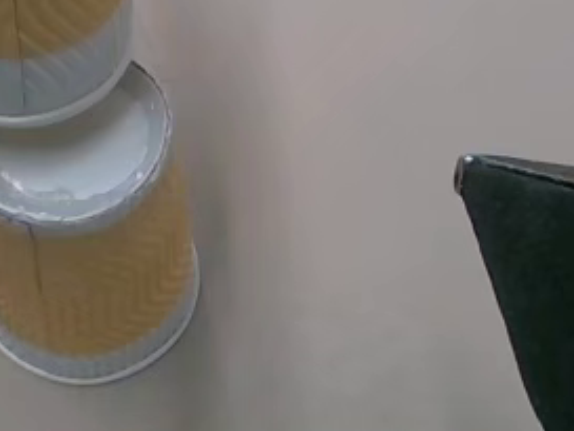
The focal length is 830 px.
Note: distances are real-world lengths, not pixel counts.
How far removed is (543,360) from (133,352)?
0.16 m

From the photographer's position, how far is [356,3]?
12.92 inches

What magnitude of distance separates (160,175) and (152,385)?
0.08 meters

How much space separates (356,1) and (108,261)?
0.18 metres

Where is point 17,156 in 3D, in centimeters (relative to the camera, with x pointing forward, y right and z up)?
(18.3, -6.1, 1.3)

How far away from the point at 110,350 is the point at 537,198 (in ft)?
0.53

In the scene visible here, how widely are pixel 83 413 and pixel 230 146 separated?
102 mm

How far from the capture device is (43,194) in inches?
7.12

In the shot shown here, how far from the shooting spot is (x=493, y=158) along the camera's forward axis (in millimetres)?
102

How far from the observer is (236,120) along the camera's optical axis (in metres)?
0.29

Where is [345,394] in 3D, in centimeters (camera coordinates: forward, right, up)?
(24.8, 1.6, -5.0)

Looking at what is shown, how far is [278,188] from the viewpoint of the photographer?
27.9cm

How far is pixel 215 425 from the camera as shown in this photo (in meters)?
0.24

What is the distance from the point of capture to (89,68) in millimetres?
172

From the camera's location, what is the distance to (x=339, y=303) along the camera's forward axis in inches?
10.30

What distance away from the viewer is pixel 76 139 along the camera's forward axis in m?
0.19

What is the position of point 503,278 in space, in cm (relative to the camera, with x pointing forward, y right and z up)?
(10.0, 2.4, -0.7)

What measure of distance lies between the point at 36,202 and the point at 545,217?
12.1 cm
